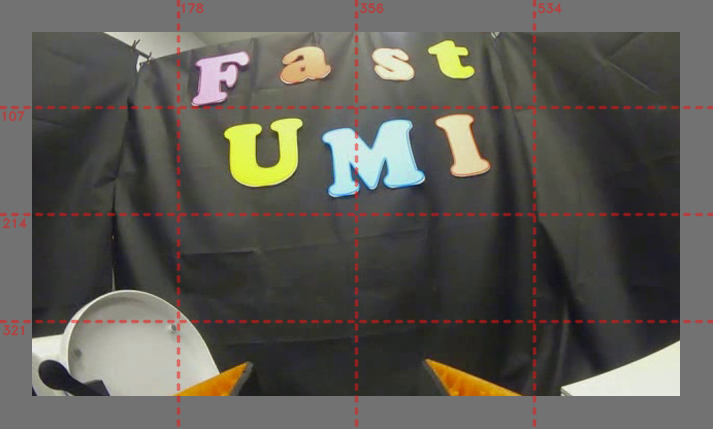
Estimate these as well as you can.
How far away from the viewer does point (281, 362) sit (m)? Approximately 1.055m.
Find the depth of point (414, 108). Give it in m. It's roughly 1.357m from the lens.
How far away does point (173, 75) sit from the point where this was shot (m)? 1.358m.
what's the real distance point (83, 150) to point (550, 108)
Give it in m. approx 1.797m
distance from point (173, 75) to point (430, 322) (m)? approx 1.699m
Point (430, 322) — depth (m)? Depth: 1.117m.
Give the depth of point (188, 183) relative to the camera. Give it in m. Close to 1.184m.
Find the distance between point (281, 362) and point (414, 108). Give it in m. I get 1.254m.
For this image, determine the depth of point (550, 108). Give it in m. 1.062m from the camera.
